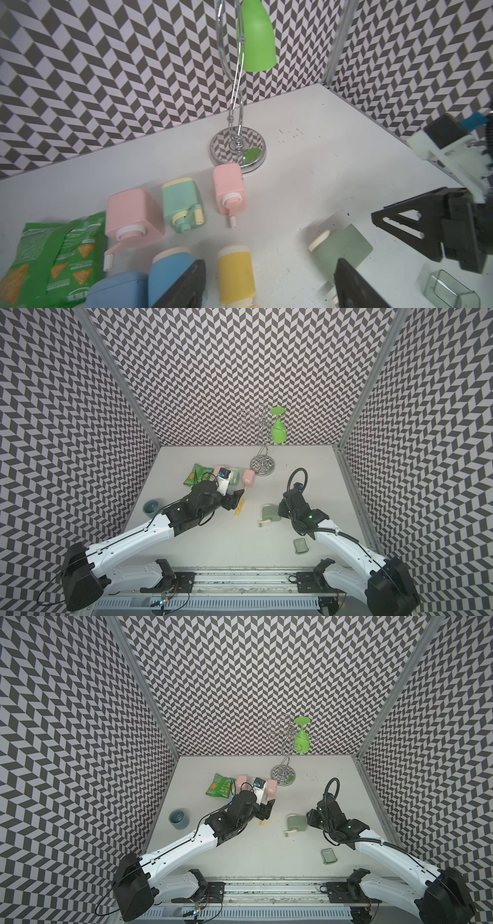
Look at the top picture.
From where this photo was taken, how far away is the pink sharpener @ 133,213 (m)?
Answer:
about 0.269 metres
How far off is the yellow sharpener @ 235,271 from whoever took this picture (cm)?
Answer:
about 23.1 centimetres
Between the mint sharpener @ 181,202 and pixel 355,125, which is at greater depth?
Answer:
pixel 355,125
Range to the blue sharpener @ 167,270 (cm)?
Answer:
about 21.9 centimetres
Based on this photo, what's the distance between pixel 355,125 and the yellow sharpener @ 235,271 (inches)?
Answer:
about 21.6 inches
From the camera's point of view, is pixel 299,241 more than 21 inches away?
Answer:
no
